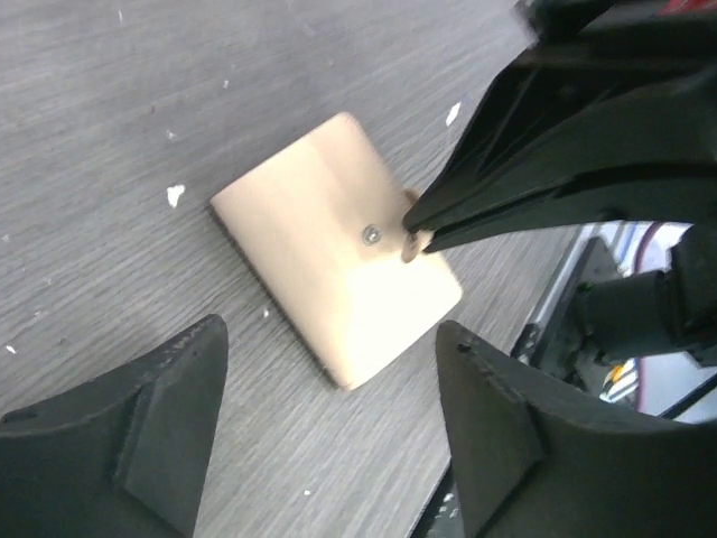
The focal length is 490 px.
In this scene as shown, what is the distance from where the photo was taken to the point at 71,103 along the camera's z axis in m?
0.18

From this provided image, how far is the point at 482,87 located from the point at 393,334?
10.50 inches

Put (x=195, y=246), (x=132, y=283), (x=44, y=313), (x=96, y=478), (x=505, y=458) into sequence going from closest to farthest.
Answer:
(x=96, y=478), (x=505, y=458), (x=44, y=313), (x=132, y=283), (x=195, y=246)

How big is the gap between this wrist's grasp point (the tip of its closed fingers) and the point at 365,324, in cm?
6.6

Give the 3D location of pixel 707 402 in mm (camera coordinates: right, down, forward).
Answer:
(389, 150, 551)

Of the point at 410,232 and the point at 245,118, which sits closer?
the point at 410,232

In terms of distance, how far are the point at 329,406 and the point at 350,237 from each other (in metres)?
0.08

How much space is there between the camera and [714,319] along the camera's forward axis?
0.999 ft

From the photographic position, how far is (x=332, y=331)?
0.21m

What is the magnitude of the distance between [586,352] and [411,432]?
18.8cm

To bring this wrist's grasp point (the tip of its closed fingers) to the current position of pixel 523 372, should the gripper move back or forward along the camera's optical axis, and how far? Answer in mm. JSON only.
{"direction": "back", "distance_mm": 49}

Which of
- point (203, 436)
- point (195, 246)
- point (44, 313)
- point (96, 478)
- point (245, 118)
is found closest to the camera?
point (96, 478)

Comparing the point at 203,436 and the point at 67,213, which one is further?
the point at 67,213

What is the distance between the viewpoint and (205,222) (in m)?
0.20

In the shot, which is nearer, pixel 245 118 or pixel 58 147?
pixel 58 147

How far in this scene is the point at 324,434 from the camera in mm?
215

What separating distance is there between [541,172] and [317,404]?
13.4cm

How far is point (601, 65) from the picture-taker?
142 millimetres

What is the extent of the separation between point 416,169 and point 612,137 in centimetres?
18.1

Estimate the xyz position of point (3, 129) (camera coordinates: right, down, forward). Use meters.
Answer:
(-0.123, -0.048, 0.161)

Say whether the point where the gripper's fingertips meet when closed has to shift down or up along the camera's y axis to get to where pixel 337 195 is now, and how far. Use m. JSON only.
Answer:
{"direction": "up", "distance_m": 0.050}

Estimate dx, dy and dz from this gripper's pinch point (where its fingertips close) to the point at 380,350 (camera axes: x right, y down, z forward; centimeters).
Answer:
(1.8, 1.8, 6.9)

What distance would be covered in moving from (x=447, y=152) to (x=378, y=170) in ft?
0.47

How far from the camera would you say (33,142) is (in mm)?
166

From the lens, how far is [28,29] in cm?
17.5

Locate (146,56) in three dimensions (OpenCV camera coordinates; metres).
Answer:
(-0.092, -0.092, 0.204)

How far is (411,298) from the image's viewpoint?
0.22m
